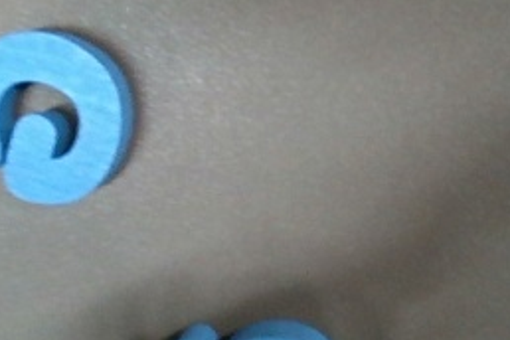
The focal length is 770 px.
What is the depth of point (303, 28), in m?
0.14
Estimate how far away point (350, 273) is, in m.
0.15
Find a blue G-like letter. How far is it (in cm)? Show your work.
Pixel: (52, 167)
Endpoints: (8, 188), (82, 39)
Apparent size = √((82 - 8)² + (188 - 39)²) = 166 px
Physical size ≈ 3.2 cm
Distance from the camera = focal length × physical size / apparent size = 770 × 3.2 / 166 = 14.8 cm
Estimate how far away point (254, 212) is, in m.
0.14
